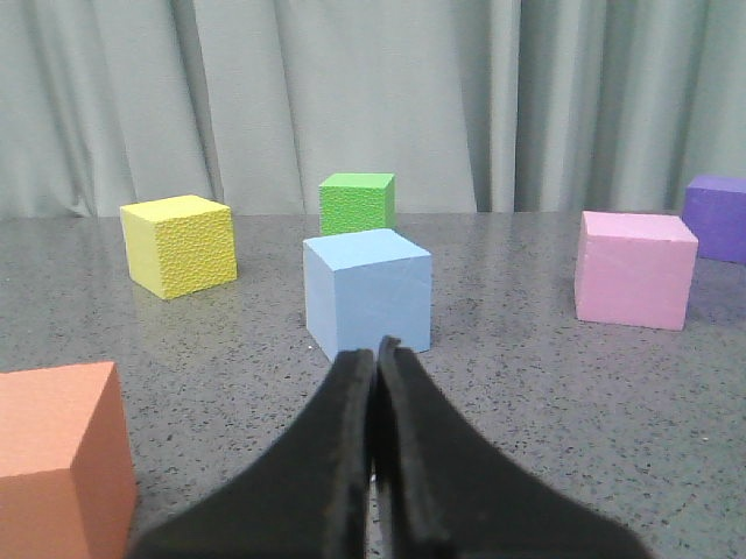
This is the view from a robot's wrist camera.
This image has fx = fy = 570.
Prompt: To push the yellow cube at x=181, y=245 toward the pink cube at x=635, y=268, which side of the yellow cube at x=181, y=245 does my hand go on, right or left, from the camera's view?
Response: left

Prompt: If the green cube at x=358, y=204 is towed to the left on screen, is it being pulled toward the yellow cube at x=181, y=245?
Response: yes

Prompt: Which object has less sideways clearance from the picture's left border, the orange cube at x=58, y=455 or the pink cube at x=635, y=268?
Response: the orange cube

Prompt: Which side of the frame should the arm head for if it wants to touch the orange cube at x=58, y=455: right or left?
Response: left

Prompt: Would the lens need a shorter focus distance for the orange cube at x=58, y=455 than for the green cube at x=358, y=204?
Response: yes

